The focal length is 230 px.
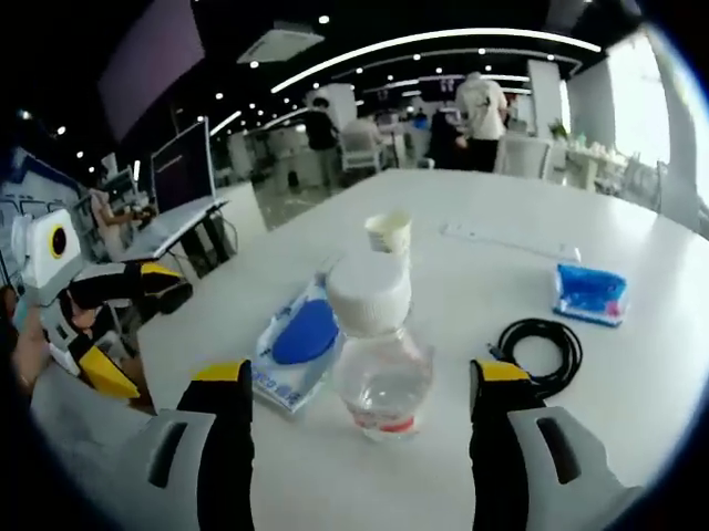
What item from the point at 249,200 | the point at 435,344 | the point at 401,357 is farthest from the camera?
the point at 249,200

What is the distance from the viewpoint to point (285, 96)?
406.0cm

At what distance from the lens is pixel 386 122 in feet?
9.650

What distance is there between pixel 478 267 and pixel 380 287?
0.321 meters

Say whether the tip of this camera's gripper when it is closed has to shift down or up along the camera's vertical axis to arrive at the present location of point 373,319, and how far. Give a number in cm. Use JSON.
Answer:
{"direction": "up", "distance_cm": 3.5}

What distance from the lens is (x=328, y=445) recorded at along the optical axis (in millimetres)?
164

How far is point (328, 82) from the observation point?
403.6 cm

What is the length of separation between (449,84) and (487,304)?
3.090 meters

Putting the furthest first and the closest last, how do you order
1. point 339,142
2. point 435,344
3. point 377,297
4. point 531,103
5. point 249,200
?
point 531,103 > point 339,142 > point 249,200 > point 435,344 > point 377,297

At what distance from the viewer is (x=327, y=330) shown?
0.905 feet

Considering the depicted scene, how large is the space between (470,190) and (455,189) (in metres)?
0.047

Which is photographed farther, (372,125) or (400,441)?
(372,125)

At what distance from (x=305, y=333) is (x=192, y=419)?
0.645 feet

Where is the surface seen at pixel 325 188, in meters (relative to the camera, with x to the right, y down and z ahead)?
(-0.597, -1.276, 3.967)

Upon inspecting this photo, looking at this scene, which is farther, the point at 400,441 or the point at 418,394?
the point at 400,441

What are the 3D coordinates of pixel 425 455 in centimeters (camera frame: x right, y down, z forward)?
(5.6, 16.4, 14.1)

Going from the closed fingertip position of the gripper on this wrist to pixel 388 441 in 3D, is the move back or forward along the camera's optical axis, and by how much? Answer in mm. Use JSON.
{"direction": "forward", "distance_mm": 32}

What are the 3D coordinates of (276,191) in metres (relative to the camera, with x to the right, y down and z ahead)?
(-1.715, -1.438, 4.522)

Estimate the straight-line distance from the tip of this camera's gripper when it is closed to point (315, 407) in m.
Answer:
0.130

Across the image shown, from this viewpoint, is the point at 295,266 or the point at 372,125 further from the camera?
the point at 372,125

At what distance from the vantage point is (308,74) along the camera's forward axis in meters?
3.755

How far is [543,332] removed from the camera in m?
0.205

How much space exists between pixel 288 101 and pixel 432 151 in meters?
3.911

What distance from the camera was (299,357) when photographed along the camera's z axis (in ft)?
0.813

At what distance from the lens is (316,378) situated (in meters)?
0.218

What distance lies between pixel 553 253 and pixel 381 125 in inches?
129.39

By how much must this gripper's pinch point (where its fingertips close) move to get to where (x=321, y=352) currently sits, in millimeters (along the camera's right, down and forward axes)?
(-54, 49, 123)
